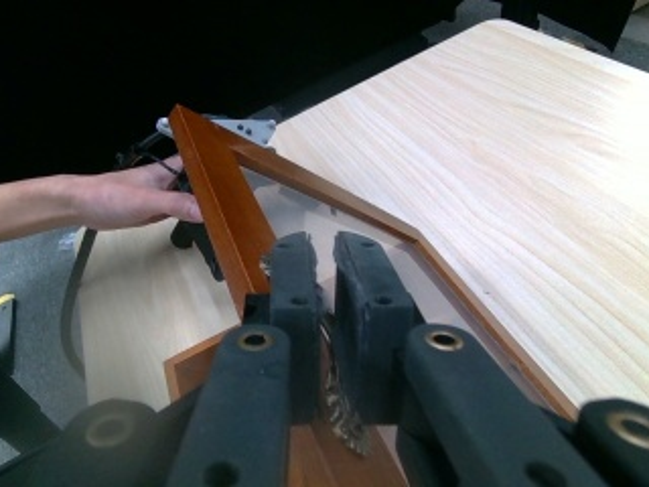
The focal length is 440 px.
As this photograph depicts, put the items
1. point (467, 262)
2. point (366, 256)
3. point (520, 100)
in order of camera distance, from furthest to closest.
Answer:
1. point (520, 100)
2. point (467, 262)
3. point (366, 256)

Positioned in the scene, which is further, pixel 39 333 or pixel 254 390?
pixel 39 333

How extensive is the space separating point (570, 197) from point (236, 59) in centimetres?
86.0

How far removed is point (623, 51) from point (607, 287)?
156.0 centimetres

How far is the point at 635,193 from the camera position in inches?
14.64

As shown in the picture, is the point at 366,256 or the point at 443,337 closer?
the point at 443,337

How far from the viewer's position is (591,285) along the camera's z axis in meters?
0.331

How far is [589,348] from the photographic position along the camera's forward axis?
0.997ft

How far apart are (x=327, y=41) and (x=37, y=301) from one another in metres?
1.223

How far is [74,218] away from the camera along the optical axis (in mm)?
361

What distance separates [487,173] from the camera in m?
0.420

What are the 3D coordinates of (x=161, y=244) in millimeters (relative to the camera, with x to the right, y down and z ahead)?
(-174, 1, 455)

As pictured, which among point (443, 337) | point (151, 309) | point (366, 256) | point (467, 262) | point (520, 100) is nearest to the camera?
point (443, 337)

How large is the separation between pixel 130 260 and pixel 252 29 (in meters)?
0.761

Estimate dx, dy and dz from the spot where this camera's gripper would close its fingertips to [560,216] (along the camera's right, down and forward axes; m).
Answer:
(0.191, -0.029, 0.261)

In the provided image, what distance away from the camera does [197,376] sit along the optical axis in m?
0.317

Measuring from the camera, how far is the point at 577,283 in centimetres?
33.4

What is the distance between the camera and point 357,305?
83 mm

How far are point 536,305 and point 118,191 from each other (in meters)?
0.330

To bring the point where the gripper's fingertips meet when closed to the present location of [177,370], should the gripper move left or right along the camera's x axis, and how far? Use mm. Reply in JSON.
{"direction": "left", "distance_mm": 104}

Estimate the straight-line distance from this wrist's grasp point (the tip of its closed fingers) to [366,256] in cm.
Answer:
1.8

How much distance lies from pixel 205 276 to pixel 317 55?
91.2 centimetres

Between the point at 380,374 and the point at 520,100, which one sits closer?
the point at 380,374

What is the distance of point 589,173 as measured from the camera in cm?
39.5

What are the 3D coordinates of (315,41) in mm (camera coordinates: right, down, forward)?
(-25, -517, 1126)

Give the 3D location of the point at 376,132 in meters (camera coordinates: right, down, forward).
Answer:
(0.056, -0.122, 0.493)

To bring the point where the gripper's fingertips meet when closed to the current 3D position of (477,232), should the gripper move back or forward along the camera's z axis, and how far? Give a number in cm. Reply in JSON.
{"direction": "forward", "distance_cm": 26.7}
